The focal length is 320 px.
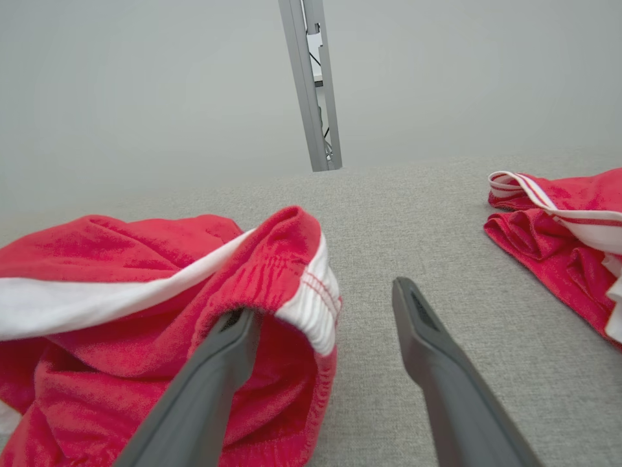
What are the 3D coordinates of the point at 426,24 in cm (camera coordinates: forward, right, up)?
(50.8, 19.0, 34.3)

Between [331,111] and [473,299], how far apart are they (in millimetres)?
521

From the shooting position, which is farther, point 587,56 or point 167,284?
point 587,56

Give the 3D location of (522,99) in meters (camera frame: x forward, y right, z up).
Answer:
(0.552, 0.382, 0.242)

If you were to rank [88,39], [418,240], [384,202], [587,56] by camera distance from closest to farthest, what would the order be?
[418,240], [384,202], [587,56], [88,39]

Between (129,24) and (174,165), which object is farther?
(174,165)

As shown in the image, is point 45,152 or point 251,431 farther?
point 45,152

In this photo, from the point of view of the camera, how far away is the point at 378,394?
0.15 meters

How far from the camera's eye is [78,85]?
2.046ft

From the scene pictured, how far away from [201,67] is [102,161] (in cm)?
32.6

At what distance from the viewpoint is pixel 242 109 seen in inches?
24.78

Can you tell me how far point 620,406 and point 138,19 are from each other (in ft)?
2.47

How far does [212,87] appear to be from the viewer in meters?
0.61

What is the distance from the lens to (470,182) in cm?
29.6

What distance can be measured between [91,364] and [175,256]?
49mm

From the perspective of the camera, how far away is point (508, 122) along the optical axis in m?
0.58

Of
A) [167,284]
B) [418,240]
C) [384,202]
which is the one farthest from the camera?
[384,202]

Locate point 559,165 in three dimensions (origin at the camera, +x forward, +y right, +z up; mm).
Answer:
(299, 245, 67)

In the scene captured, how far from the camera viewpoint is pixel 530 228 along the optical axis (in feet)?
0.63

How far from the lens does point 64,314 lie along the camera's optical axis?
11.3 cm

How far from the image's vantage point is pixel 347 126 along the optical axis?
630 millimetres

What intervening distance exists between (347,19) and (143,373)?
0.59 metres
